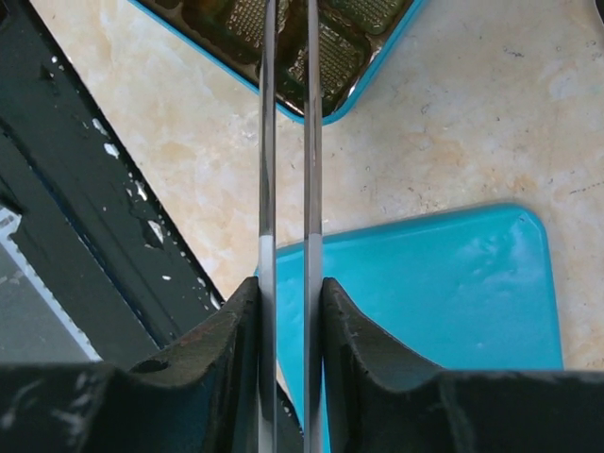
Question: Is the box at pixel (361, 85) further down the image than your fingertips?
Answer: No

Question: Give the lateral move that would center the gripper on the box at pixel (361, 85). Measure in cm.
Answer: Right: 2.9cm

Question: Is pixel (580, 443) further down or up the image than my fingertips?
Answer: Down

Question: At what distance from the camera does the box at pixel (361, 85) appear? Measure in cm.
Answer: Approx. 17.7cm

